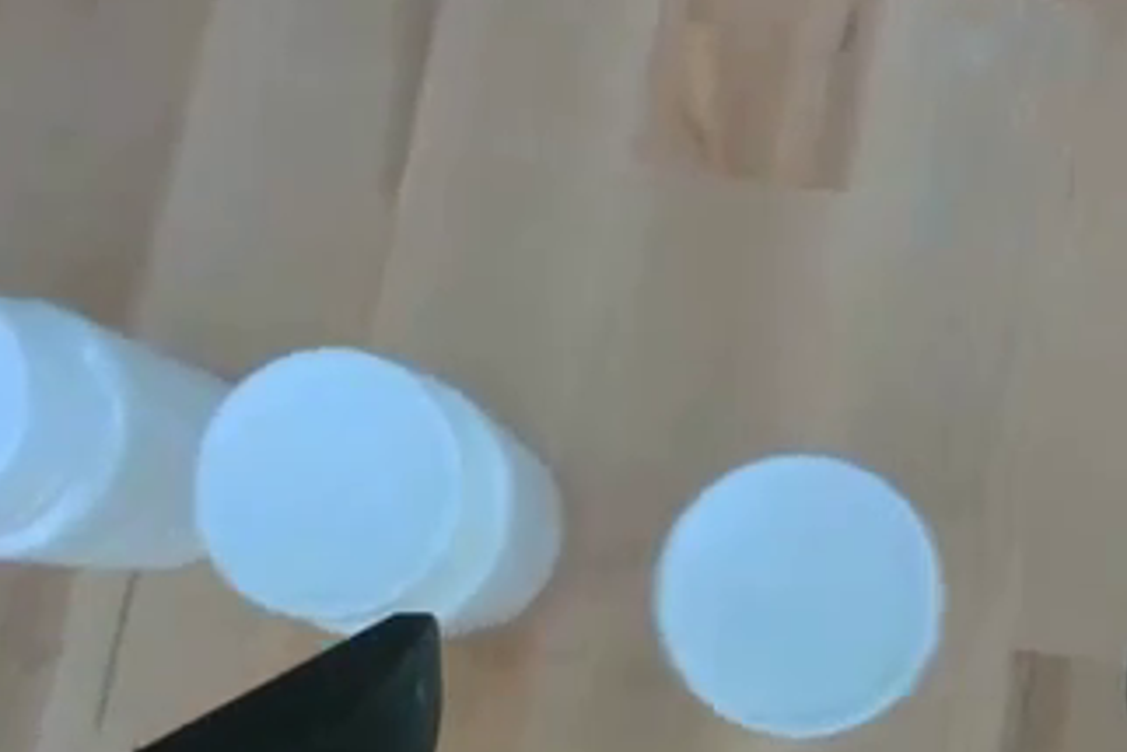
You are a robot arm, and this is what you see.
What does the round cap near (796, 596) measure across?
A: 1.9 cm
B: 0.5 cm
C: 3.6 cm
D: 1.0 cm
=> C
